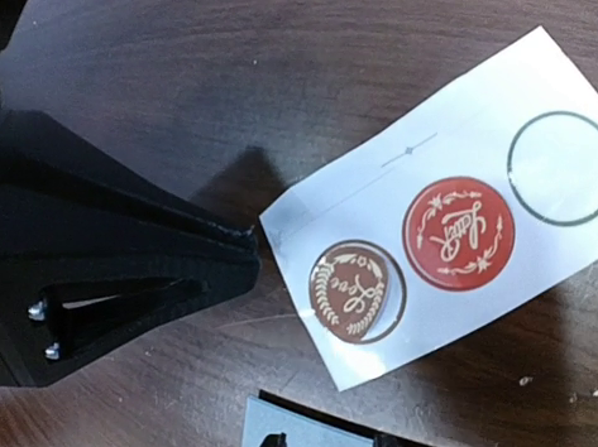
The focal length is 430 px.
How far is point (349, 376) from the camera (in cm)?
13.2
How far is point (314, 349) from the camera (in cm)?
13.9
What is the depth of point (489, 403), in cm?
11.2
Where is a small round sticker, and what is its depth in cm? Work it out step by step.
Pixel: (458, 224)
Edges: (458, 178), (458, 289)
Size in pixels = 289 - 178 = 111 px
Actual size ~ 3.2 cm
Depth = focal length * actual size / size in pixels = 430 * 3.2 / 111 = 12.4 cm
